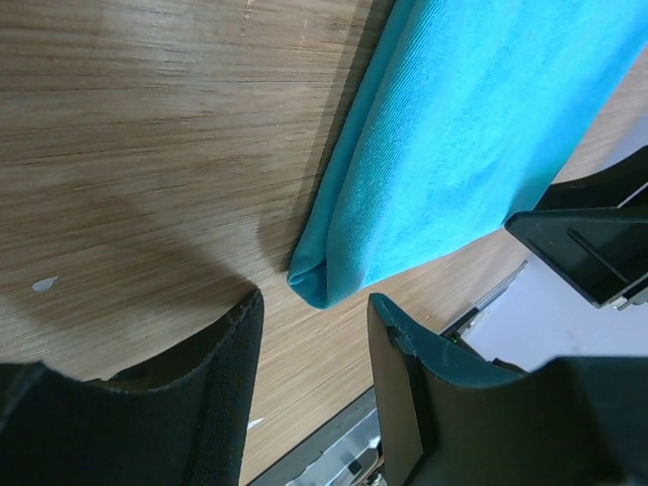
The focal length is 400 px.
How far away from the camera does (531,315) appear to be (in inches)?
32.15

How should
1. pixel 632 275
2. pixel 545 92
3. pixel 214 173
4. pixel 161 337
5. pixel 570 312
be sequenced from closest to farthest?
pixel 214 173, pixel 161 337, pixel 545 92, pixel 632 275, pixel 570 312

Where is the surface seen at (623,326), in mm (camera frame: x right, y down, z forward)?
(530, 145, 699)

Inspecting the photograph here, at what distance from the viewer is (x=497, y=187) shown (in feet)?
0.702

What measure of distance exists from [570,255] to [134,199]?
0.867 feet

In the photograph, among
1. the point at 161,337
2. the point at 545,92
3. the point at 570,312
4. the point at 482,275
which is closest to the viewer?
the point at 161,337

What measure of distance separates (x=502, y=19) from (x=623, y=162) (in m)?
0.225

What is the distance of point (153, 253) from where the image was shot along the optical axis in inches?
3.97

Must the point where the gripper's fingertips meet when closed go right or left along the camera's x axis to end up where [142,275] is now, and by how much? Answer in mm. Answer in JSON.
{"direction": "left", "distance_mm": 44}

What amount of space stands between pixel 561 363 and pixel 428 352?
0.050 meters

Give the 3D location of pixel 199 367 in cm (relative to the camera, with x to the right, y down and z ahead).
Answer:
(-2.4, 2.3, 7.6)

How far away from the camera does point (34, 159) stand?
6.8 cm

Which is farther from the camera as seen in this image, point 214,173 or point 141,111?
point 214,173

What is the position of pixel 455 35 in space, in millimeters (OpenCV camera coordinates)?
(33, -53, 100)

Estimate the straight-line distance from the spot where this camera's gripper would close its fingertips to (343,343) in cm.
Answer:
13.0

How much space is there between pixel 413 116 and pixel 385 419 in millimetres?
83

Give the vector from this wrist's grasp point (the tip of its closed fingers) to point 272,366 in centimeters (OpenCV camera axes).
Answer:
(-2.4, 4.5, 5.8)

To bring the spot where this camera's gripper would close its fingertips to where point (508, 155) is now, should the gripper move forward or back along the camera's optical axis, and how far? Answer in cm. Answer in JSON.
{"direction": "forward", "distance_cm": 5.1}

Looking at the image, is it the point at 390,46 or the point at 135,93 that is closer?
the point at 135,93

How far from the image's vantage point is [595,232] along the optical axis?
24.7cm

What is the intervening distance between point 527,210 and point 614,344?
24.80 inches

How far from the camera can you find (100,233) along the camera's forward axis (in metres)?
0.086

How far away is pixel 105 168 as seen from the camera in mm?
78

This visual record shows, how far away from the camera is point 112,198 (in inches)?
3.27

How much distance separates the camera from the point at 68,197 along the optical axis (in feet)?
0.250

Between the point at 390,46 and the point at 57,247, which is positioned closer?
the point at 57,247

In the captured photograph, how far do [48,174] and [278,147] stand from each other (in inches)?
2.12
